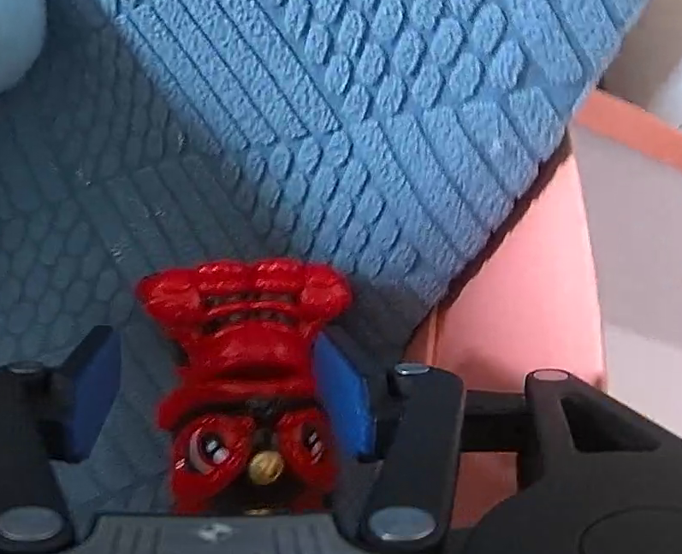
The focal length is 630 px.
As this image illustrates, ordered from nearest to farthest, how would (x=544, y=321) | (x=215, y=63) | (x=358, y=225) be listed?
1. (x=544, y=321)
2. (x=215, y=63)
3. (x=358, y=225)

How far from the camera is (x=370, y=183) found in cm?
20.7

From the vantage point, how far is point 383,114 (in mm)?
190

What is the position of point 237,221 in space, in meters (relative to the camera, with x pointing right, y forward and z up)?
(-0.040, 0.239, 0.021)

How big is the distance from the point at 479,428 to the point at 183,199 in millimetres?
178

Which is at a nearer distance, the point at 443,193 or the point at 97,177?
the point at 443,193

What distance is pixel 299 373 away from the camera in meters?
0.19

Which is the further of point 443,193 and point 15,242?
point 15,242

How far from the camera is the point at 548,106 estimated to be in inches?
6.52

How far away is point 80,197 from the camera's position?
24.0cm

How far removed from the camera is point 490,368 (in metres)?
0.19

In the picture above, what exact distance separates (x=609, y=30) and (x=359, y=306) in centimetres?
13.6

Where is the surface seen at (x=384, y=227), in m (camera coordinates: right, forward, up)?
(0.015, 0.214, 0.017)

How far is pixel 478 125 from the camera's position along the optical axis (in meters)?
0.17

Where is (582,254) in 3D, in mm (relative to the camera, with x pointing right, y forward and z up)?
(64, 157, 4)

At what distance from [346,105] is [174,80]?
0.210ft

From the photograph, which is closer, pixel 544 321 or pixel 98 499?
pixel 544 321

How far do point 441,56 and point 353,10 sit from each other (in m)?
0.03

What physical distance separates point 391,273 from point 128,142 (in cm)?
11.6

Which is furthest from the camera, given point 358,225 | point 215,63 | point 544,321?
point 358,225

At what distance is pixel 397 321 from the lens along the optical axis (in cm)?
24.1

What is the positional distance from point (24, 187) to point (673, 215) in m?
0.28

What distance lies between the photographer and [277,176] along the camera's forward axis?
219 millimetres
